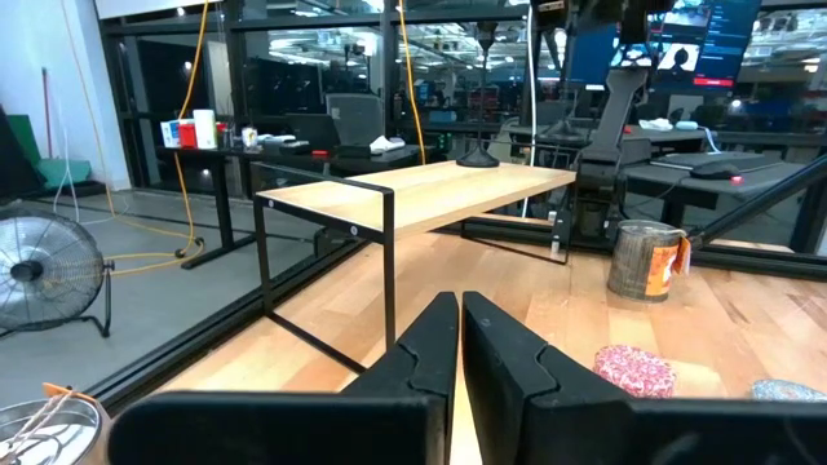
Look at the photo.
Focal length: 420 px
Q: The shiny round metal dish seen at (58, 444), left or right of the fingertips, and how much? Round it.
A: Roughly 26 cm left.
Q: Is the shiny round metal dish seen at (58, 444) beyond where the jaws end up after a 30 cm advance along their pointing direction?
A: no
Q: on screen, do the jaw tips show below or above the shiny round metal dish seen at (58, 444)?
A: The jaw tips appear above the shiny round metal dish seen at (58, 444) in the 2D image.
